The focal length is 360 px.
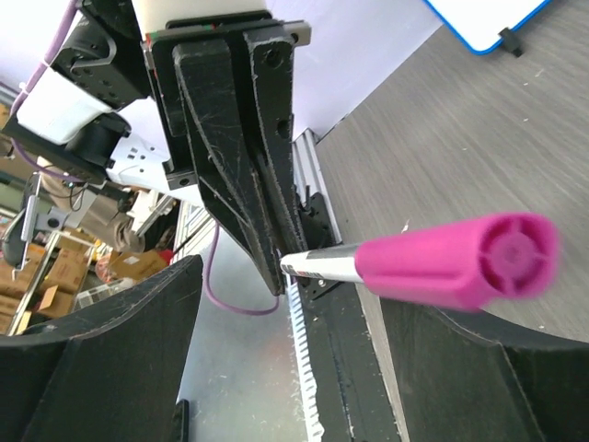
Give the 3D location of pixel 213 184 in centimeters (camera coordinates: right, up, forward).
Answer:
(-4.5, 2.0, 19.8)

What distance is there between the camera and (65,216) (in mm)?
793

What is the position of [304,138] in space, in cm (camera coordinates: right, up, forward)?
(1.8, 18.0, 79.2)

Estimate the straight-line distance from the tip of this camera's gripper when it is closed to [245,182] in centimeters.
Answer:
4.7

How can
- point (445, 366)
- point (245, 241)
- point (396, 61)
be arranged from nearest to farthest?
1. point (445, 366)
2. point (245, 241)
3. point (396, 61)

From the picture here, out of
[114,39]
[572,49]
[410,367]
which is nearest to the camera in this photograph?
[410,367]

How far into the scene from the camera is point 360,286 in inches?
19.43

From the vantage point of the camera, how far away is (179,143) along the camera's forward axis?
0.653 feet

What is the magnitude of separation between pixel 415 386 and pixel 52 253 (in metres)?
4.262

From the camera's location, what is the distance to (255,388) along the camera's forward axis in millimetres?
560

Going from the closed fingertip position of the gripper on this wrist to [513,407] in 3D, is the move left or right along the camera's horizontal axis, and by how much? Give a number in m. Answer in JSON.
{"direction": "right", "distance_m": 0.040}

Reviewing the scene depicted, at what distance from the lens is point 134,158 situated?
1.537 feet

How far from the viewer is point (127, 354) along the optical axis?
82mm

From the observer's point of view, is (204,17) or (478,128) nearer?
(204,17)

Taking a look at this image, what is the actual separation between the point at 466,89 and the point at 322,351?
0.416 m

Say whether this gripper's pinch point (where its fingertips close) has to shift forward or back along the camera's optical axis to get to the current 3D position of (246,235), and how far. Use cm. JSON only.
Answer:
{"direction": "forward", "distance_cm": 5.1}

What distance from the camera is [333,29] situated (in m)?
0.653

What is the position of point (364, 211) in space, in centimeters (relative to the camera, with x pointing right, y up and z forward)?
(10.6, 1.4, 55.3)

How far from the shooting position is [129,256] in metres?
2.851

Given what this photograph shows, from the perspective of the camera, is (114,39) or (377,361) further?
(377,361)

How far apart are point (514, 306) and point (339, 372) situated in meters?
0.223

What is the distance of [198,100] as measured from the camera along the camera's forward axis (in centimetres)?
15.3

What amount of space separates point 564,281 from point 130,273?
3.239 meters

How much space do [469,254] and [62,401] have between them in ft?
0.231

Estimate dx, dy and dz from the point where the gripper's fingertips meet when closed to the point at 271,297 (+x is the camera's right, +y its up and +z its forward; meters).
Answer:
(-0.040, -0.117, 0.481)

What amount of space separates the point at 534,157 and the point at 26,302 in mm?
3952
